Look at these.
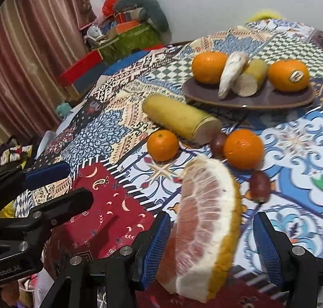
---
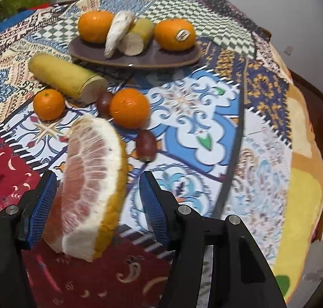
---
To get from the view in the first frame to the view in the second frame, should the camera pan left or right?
right
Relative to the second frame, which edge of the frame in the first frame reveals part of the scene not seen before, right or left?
left
